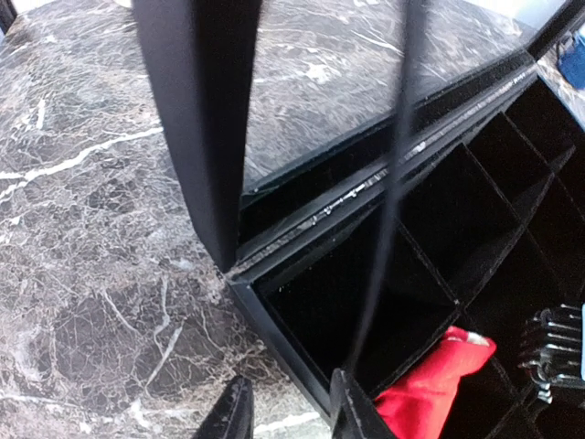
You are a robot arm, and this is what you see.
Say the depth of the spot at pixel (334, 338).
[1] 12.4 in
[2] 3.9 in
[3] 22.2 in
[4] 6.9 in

4

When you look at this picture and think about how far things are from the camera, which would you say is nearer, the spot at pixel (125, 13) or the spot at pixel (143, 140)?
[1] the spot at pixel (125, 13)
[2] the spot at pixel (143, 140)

2

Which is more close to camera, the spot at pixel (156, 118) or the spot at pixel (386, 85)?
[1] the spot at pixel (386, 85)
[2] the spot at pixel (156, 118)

2

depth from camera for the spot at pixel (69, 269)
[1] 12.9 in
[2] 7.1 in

2

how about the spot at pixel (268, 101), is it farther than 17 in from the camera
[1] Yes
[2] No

2

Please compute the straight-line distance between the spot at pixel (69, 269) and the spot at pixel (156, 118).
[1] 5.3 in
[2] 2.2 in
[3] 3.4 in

1

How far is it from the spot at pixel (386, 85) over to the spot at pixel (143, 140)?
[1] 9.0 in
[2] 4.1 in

1

